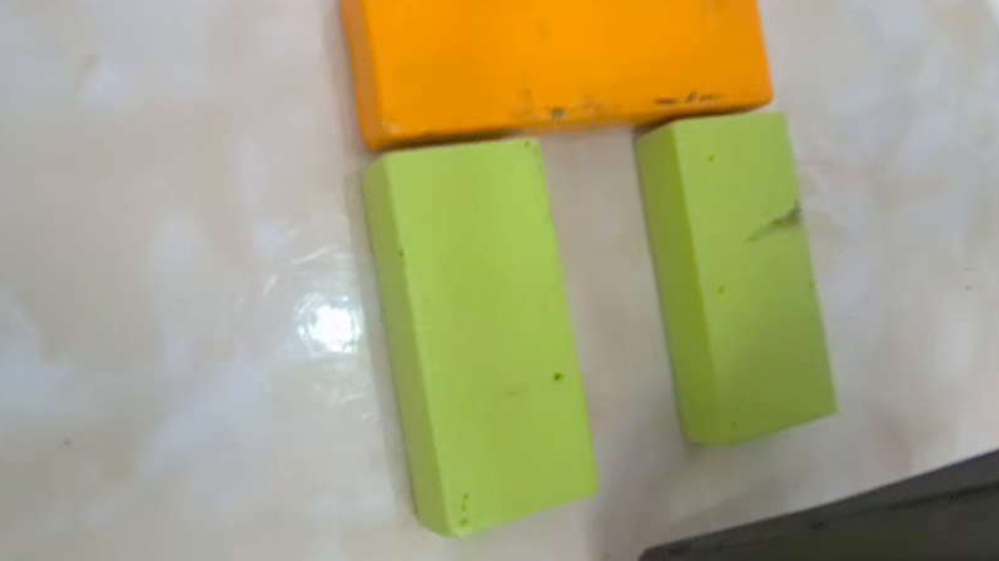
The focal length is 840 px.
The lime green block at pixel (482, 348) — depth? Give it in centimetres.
14.0 cm
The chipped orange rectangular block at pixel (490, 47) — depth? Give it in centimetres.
14.7 cm
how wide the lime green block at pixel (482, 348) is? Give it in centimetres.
3.2 cm
